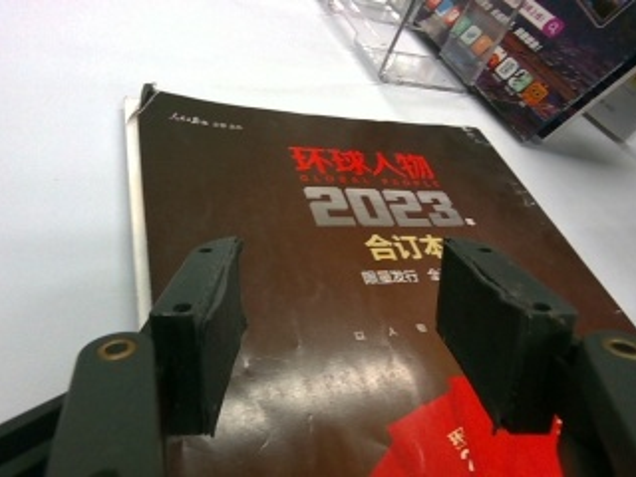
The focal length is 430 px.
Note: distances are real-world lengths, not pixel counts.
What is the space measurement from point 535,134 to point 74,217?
0.279 metres

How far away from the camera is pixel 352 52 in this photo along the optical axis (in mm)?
309

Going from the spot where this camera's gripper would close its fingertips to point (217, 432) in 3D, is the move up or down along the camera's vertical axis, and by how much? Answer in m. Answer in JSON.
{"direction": "down", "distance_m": 0.044}

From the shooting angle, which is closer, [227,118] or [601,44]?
[227,118]

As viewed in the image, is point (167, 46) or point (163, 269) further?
point (167, 46)

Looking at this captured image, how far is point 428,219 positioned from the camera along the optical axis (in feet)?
0.663

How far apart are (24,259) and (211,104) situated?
110mm

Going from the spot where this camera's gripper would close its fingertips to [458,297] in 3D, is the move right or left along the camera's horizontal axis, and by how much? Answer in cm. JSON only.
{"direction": "right", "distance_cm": 2.4}

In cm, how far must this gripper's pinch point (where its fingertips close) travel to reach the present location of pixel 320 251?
5.3

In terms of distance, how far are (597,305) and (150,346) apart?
8.23 inches

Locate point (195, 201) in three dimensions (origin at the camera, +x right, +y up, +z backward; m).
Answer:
(-0.046, 0.014, -0.162)

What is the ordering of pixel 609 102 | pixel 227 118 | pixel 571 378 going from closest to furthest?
pixel 571 378
pixel 227 118
pixel 609 102

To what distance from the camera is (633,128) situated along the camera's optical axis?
34.7 centimetres

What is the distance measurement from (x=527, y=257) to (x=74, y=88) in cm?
22.3

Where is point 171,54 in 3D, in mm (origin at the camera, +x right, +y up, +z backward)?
(-80, 100, -232)

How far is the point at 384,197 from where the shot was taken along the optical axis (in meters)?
0.202

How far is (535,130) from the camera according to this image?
29.0 centimetres

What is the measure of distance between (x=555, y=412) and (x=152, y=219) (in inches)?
5.06

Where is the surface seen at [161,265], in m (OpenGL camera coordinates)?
(-0.051, -0.009, -0.138)

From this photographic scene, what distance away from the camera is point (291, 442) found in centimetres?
11.7

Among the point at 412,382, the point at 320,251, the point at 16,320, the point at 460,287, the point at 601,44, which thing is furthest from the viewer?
the point at 601,44

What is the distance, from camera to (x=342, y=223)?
181 mm

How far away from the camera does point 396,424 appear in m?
0.131

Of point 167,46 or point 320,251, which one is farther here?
point 167,46

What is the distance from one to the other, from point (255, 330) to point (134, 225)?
0.056 m

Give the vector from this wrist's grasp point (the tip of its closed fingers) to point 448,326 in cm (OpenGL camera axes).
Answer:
(2.3, -1.3, 1.5)

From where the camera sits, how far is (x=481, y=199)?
0.228 m
